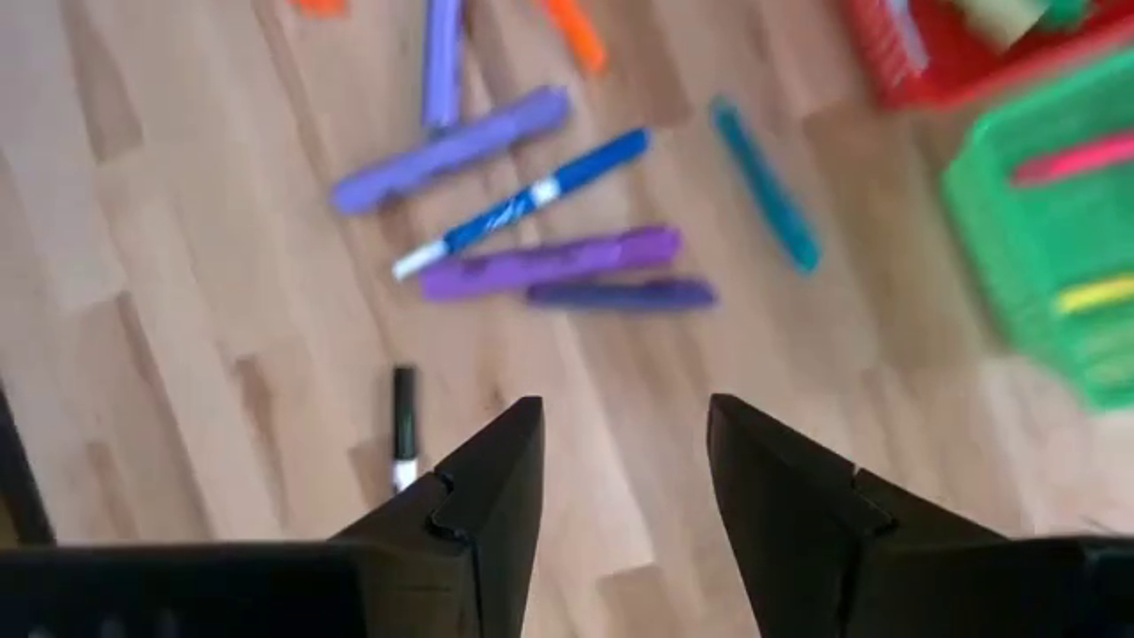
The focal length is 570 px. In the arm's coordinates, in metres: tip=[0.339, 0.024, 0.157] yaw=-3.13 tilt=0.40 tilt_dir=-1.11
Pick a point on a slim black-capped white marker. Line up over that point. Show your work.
Slim black-capped white marker: pixel (403, 373)
Going straight down, the gripper lands at: (664, 355)
Error right in the image ≈ -0.129 m
Error up in the image ≈ -0.010 m
Image right, in the arm's axes = (cos(yaw), sin(yaw)) = (cos(-3.13), sin(-3.13)) = (-1.000, -0.012)
Image up, in the arm's axes = (-sin(yaw), cos(yaw)) = (0.012, -1.000)
Move = error right × image right + error up × image up = -0.129 × (-1.000, -0.012) + (-0.010) × (0.012, -1.000) = (0.129, 0.012) m
Target = tip + move = (0.339, 0.024) + (0.129, 0.012) = (0.468, 0.036) m
Distance to move = √(0.129² + 0.012²) = 0.130 m
Lined up to begin with (within 0.02 m)? 0.130 ≥ 0.02, so no
